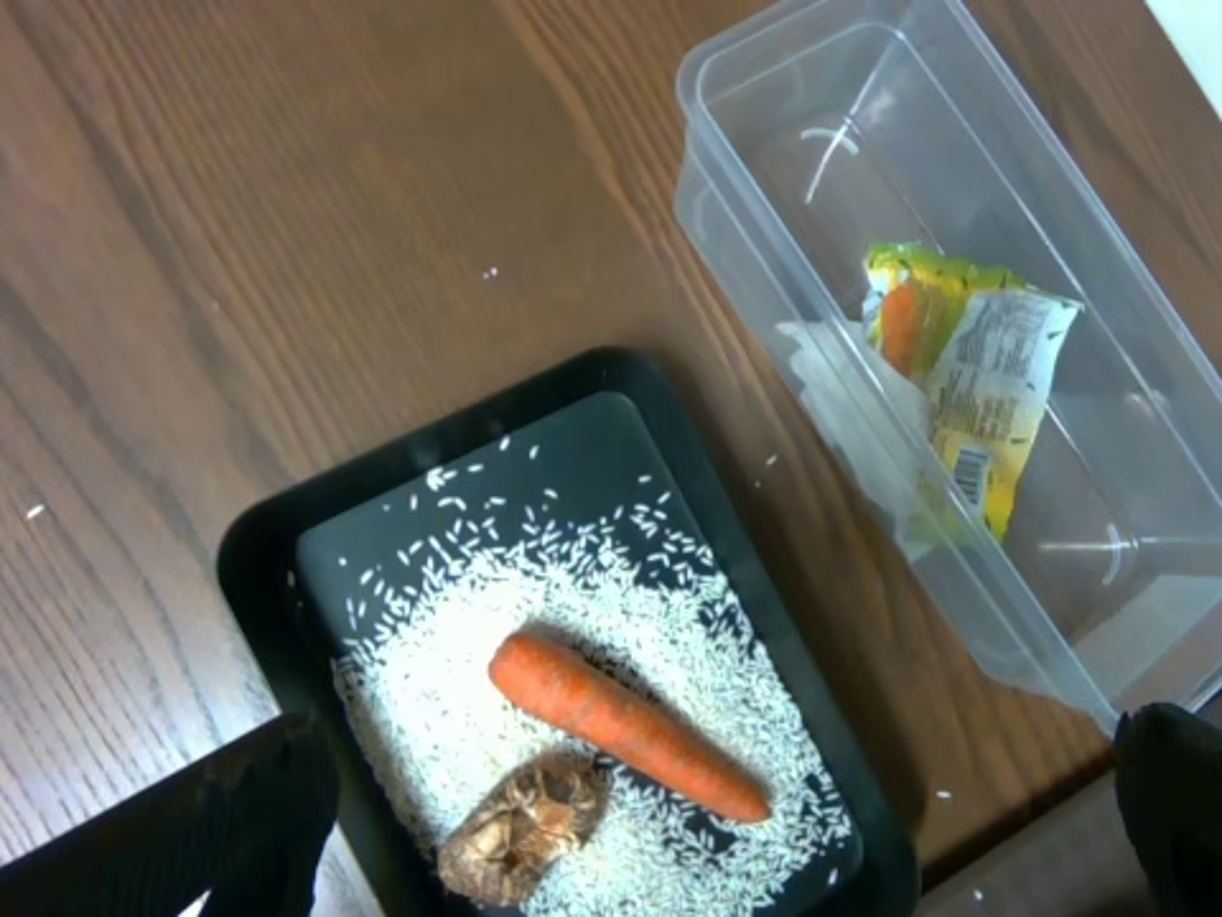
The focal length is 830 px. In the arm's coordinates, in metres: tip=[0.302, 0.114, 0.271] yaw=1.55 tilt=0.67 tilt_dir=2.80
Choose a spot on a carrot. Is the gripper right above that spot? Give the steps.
Carrot: pixel (546, 676)
Where the gripper would land: (568, 641)
Gap right in the image ≈ -0.010 m
Gap up in the image ≈ -0.013 m
Image right, in the arm's axes = (cos(yaw), sin(yaw)) = (cos(1.55), sin(1.55)) = (0.021, 1.000)
Image up, in the arm's axes = (-sin(yaw), cos(yaw)) = (-1.000, 0.021)
Move = gap right × image right + gap up × image up = -0.010 × (0.021, 1.000) + (-0.013) × (-1.000, 0.021) = (0.013, -0.010) m
New position = tip + move = (0.302, 0.114) + (0.013, -0.010) = (0.315, 0.104) m
Length of the move = √(0.013² + (-0.010)²) = 0.016 m
Lined up (within 0.02 m)? 0.016 < 0.02, so yes
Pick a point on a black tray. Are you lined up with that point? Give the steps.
Black tray: pixel (291, 620)
Where the gripper would land: (568, 641)
Gap right in the image ≈ -0.112 m
Gap up in the image ≈ 0.008 m
Image right, in the arm's axes = (cos(yaw), sin(yaw)) = (cos(1.55), sin(1.55)) = (0.021, 1.000)
Image up, in the arm's axes = (-sin(yaw), cos(yaw)) = (-1.000, 0.021)
Move = gap right × image right + gap up × image up = -0.112 × (0.021, 1.000) + 0.008 × (-1.000, 0.021) = (-0.010, -0.112) m
New position = tip + move = (0.302, 0.114) + (-0.010, -0.112) = (0.292, 0.002) m
Length of the move = √((-0.010)² + (-0.112)²) = 0.112 m
Lined up (within 0.02 m)? 0.112 ≥ 0.02, so no
